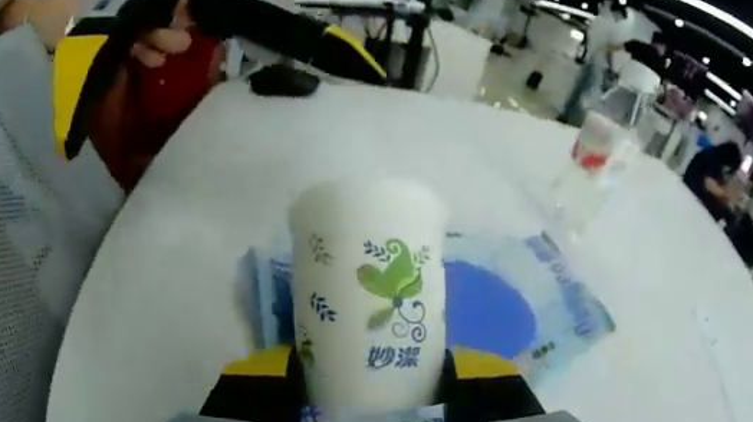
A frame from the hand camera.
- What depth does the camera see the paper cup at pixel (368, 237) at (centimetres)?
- roughly 9.4 cm
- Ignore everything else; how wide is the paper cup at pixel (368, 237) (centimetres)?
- roughly 5.1 cm
